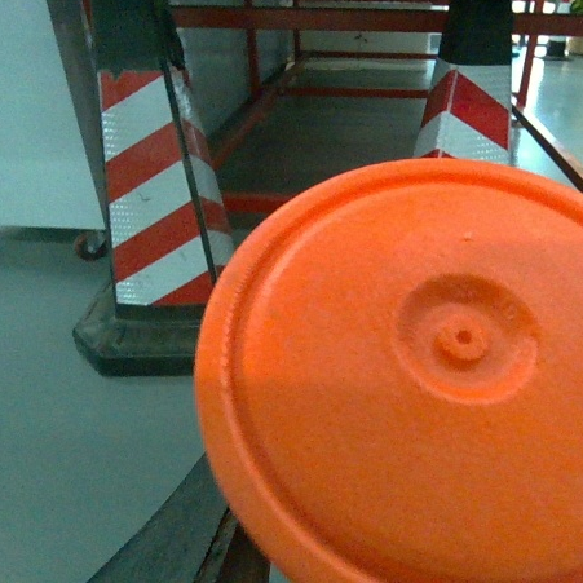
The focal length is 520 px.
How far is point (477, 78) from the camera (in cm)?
83.8
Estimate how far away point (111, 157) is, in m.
0.834
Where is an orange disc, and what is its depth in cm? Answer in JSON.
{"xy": [466, 381], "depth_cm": 7.3}
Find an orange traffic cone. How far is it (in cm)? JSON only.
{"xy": [169, 233], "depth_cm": 90.3}
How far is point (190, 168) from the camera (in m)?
0.867
